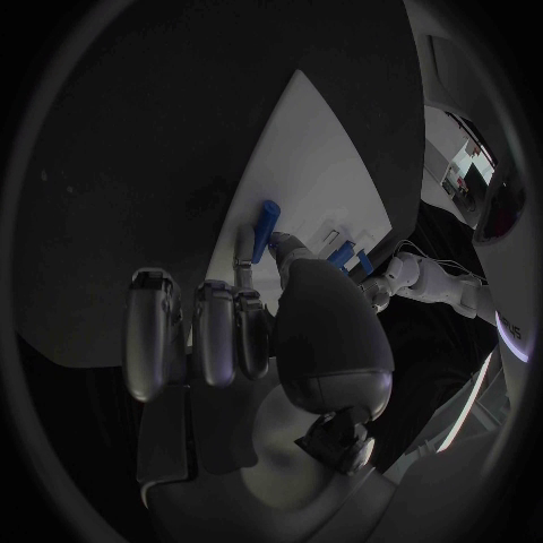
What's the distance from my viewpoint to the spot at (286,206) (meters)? Its depth is about 0.127m.
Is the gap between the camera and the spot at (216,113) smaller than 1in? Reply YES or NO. NO
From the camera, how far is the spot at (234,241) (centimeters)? Roughly 13.2cm.
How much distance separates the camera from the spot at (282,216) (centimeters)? 13.4cm from the camera.
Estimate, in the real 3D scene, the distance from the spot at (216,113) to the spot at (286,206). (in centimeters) Somewhere around 8.2cm.
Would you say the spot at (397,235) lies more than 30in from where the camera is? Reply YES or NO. NO
